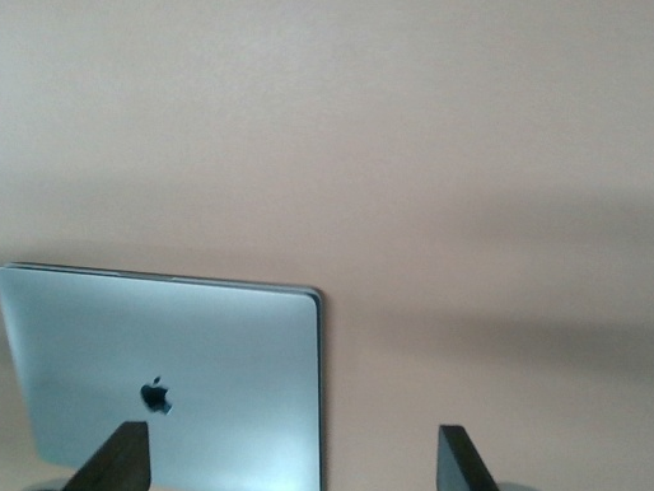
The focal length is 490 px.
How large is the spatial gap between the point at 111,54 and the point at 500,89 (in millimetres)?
291

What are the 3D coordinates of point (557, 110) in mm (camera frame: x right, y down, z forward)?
(148, -87, 316)

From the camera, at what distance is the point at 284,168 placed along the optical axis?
0.37 metres

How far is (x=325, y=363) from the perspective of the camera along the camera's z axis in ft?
1.31

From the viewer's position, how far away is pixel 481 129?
33.0cm

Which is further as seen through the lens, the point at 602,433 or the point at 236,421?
the point at 236,421

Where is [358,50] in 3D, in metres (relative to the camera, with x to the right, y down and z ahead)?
(0.021, -0.133, 0.337)

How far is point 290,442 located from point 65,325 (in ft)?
0.76

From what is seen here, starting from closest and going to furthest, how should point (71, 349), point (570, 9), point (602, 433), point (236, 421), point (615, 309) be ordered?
point (570, 9), point (615, 309), point (602, 433), point (236, 421), point (71, 349)

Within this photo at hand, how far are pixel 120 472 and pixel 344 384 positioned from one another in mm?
287

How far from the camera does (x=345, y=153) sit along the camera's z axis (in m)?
0.36

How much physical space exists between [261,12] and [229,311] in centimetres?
22.6

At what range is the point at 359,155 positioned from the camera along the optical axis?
13.94 inches

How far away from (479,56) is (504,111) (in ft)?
0.13

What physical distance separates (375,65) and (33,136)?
0.30 metres

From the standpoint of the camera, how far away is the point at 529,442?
0.37m

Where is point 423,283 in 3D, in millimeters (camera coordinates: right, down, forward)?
(71, 28, 365)

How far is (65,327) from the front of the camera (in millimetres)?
451

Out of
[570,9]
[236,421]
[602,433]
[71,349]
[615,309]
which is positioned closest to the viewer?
[570,9]

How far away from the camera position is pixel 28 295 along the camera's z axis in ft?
1.48

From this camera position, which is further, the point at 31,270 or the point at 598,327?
the point at 31,270

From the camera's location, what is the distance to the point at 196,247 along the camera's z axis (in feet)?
1.33

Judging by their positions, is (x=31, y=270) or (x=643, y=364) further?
(x=31, y=270)
